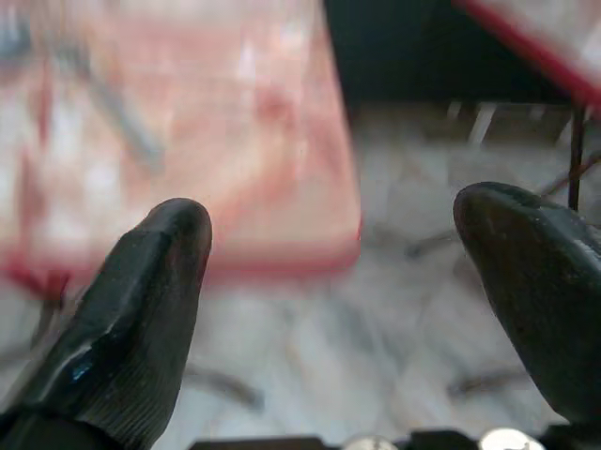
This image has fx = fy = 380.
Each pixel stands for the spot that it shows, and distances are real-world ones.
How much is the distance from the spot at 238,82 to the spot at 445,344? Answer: 0.869 metres.
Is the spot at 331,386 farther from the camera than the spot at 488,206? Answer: Yes.
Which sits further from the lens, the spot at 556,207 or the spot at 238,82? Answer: The spot at 238,82.
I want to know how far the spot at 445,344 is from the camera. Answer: 0.908 metres.
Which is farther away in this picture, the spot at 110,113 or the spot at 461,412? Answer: The spot at 461,412.
